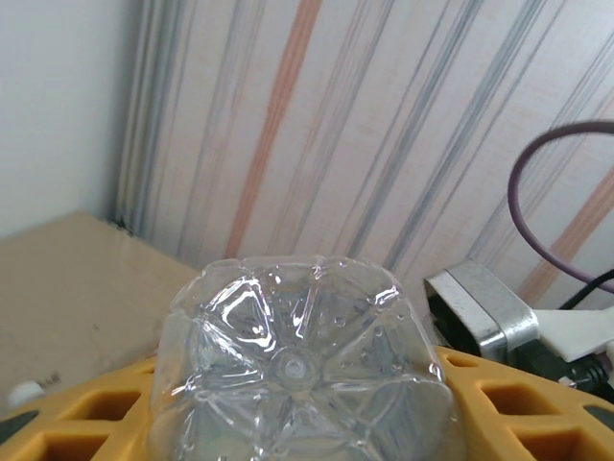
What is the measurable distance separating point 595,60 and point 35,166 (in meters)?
0.88

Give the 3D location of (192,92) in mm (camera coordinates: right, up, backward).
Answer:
(-205, 250, -689)

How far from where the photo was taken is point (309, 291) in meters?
0.08

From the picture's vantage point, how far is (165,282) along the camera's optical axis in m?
0.69

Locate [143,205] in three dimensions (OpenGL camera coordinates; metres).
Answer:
(-0.350, 0.050, -0.817)

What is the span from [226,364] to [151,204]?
81.1 centimetres

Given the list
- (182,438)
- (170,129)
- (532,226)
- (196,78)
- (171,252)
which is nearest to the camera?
(182,438)

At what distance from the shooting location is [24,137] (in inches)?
23.53

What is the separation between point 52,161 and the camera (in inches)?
26.24

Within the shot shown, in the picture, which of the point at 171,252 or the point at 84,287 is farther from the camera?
the point at 171,252

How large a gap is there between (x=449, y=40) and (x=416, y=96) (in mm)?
87

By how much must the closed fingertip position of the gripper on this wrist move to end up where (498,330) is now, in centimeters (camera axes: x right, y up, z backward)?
(6.5, 0.0, -3.2)

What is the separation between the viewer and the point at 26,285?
1.892ft

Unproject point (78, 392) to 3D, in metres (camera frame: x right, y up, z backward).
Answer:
(-0.043, -0.031, -0.070)

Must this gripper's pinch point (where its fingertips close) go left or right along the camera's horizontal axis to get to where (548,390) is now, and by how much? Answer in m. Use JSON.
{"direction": "right", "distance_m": 0.044}

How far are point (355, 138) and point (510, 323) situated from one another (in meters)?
0.54

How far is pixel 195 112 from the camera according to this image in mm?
702

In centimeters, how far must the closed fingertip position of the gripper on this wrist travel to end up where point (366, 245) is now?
61.1

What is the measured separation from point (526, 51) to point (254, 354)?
614 millimetres

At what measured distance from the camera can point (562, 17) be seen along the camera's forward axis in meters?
0.49

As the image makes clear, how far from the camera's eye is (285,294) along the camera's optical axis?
80 mm

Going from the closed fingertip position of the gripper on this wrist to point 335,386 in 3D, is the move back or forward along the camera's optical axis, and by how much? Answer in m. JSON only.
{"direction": "back", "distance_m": 0.029}

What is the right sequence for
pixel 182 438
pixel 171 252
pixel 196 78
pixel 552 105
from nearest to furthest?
1. pixel 182 438
2. pixel 552 105
3. pixel 196 78
4. pixel 171 252

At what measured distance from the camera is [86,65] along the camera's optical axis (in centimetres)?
64.2

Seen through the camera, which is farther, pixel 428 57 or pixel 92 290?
pixel 92 290

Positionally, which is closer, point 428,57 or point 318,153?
point 428,57

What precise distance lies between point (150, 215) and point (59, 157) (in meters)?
0.21
